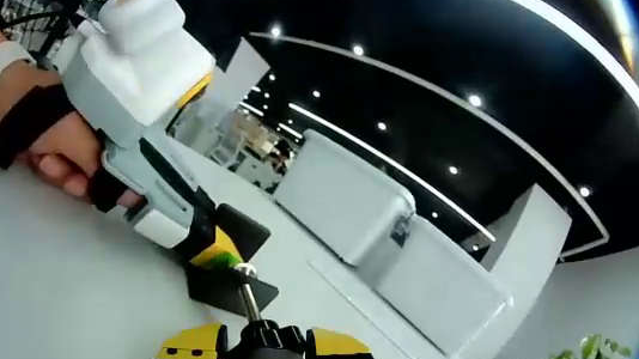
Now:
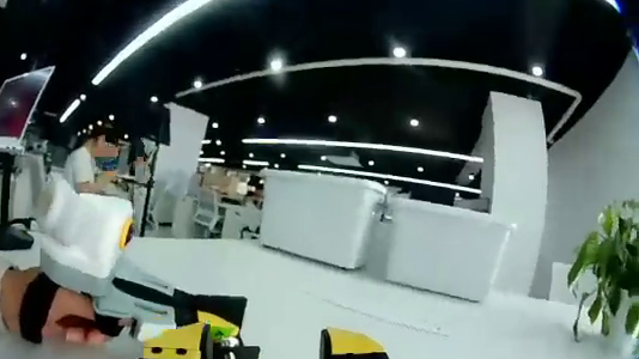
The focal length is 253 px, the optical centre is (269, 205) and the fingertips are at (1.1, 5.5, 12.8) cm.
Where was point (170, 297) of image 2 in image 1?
[193, 193]
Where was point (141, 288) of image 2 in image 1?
[166, 167]
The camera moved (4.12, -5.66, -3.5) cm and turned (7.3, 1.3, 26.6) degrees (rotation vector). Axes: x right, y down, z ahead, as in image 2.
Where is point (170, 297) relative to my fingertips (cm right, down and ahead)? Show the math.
Same point in image 1: (193, 193)
Lens distortion: too large to triangulate
Estimated depth ≈ 21.4 cm
Right of the camera ≈ -9.3 cm
Down from the camera ≈ 8.7 cm
From the fingertips = (right, down, depth) − fingertips = (-9.3, 8.7, 21.4) − (1.1, 5.5, 12.8) = (-10.4, 3.2, 8.6) cm
If I closed now, would that point be between the fingertips? no
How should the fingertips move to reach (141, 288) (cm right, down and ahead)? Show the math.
Same point in image 1: (166, 167)
Lens distortion: too large to triangulate
Estimated depth ≈ 20.3 cm
Right of the camera ≈ -11.8 cm
Down from the camera ≈ 7.7 cm
From the fingertips = (right, down, depth) − fingertips = (-11.8, 7.7, 20.3) − (1.1, 5.5, 12.8) = (-12.9, 2.2, 7.5) cm
If I closed now, would that point be between the fingertips? no
